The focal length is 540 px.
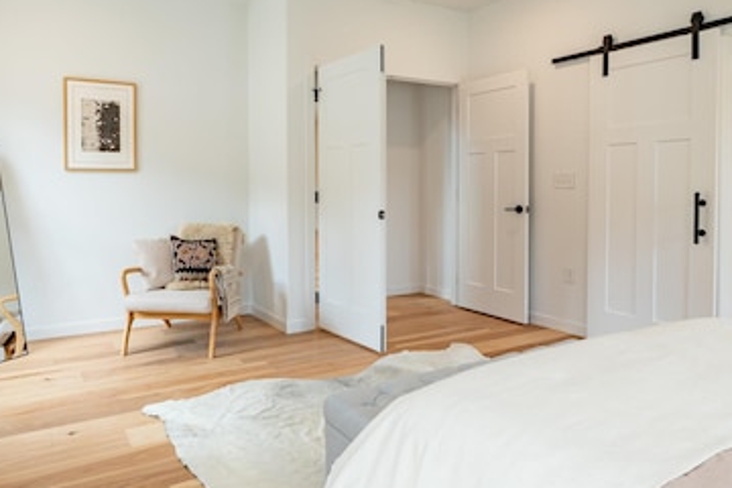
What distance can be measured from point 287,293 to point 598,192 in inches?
96.1

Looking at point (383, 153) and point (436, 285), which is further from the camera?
point (436, 285)

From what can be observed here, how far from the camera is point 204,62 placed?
446 centimetres

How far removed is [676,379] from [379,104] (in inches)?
104

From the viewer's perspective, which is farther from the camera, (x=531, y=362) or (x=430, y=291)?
(x=430, y=291)

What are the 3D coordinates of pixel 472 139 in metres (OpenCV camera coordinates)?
(0.95, -0.96, 4.93)

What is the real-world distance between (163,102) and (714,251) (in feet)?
13.3

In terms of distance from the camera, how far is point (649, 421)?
118 cm

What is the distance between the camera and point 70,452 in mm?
2358

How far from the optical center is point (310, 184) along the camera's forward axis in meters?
4.29

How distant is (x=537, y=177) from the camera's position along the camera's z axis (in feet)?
15.0

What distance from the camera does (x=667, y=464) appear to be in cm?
101

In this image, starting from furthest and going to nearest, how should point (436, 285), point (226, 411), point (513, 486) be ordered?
point (436, 285)
point (226, 411)
point (513, 486)

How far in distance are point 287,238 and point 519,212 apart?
1.93 m

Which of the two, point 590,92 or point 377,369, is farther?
point 590,92

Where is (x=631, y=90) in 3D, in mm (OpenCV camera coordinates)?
(1829, -1083, 3843)

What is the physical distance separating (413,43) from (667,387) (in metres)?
3.93

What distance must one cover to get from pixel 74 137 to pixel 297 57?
5.97 ft

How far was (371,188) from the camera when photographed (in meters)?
3.79

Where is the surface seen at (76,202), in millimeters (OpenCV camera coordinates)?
(-2241, -328, 4023)

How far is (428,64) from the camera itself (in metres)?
4.79

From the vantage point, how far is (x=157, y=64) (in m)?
4.25

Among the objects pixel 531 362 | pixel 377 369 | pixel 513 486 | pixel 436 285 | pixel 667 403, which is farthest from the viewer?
pixel 436 285
